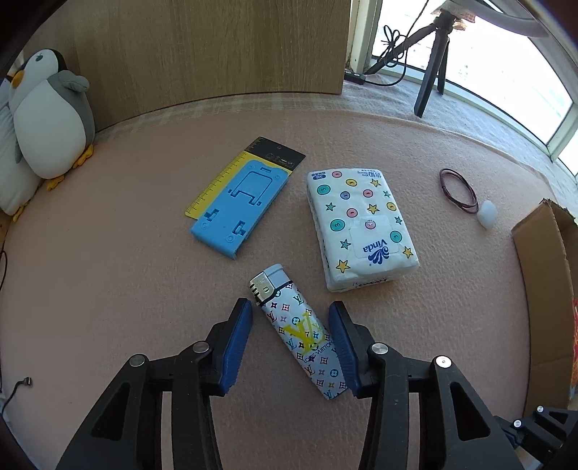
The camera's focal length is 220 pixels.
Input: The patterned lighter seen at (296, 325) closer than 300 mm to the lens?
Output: yes
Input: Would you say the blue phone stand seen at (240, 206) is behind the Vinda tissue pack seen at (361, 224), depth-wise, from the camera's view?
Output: yes
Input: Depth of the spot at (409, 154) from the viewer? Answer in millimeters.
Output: 204 mm
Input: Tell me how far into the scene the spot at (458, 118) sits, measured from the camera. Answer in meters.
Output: 0.28 m
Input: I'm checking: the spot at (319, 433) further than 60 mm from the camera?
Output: yes
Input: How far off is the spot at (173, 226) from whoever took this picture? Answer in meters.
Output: 0.16 m
